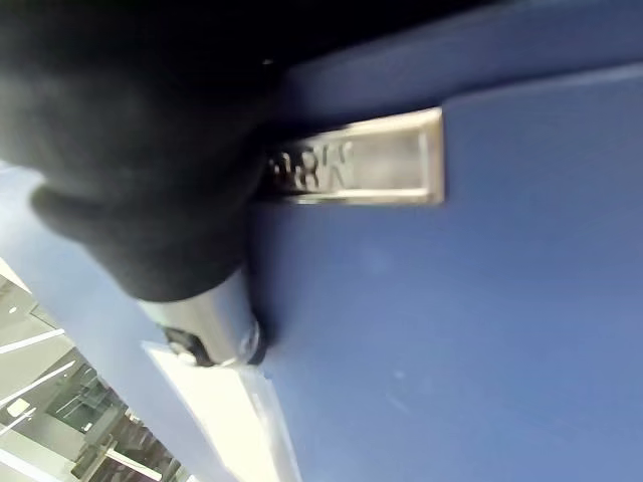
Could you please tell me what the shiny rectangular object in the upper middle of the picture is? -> It is a small metal plate with raised characters on it.
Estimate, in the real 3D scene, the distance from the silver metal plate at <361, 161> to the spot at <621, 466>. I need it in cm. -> 9.4
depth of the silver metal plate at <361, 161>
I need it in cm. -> 6.9
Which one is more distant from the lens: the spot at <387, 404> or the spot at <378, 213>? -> spot at <387, 404>
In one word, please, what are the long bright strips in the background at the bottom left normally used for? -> Lighting
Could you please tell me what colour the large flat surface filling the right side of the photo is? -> The large flat surface is blue.
